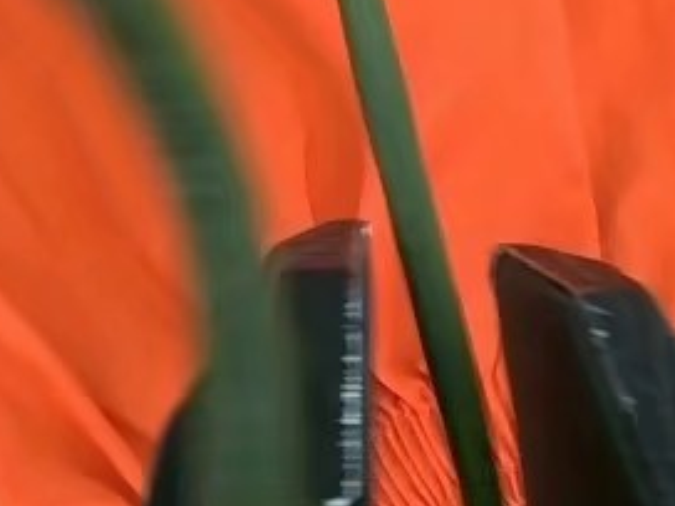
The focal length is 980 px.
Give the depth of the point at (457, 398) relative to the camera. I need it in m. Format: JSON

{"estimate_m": 0.098}

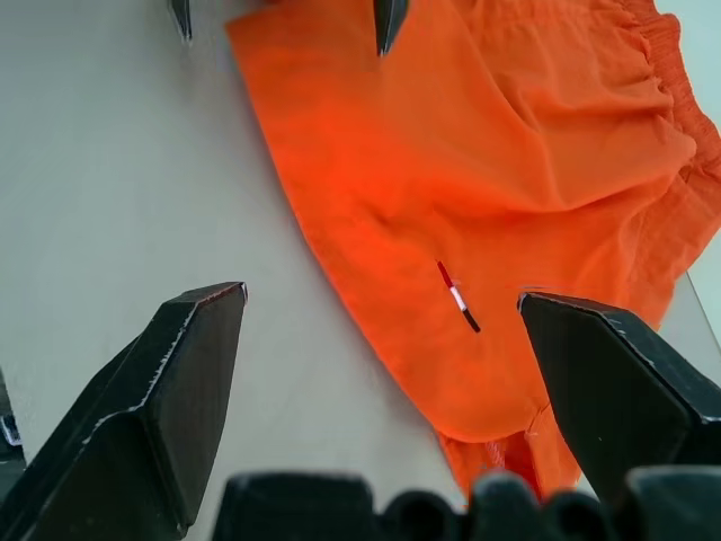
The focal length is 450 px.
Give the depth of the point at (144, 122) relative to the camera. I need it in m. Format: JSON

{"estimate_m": 0.172}

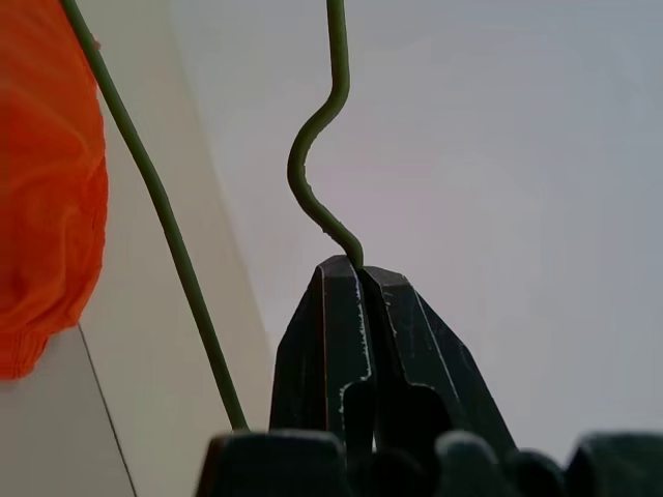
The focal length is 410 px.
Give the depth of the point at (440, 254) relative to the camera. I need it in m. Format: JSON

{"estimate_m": 0.631}

